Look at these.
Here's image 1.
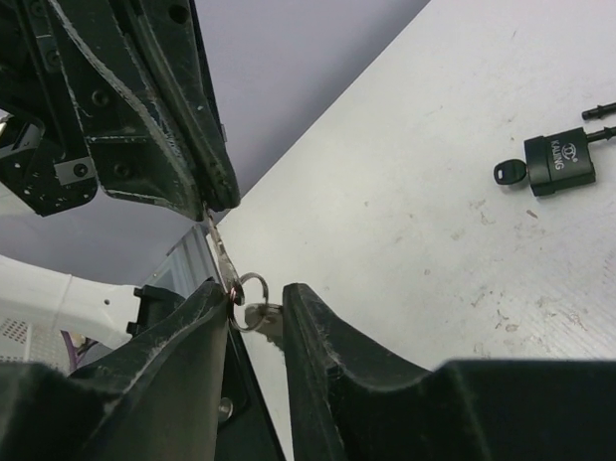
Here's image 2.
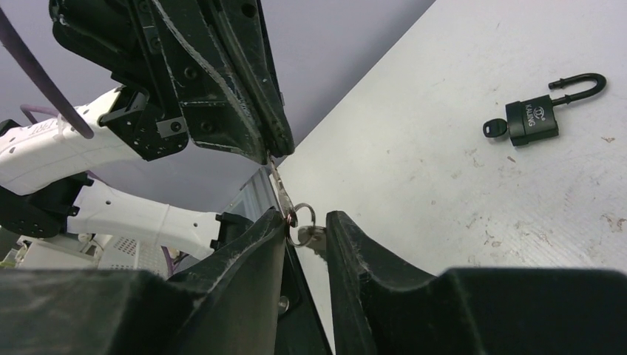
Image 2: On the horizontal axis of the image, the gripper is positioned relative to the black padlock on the left.
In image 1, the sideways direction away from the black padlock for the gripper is left.
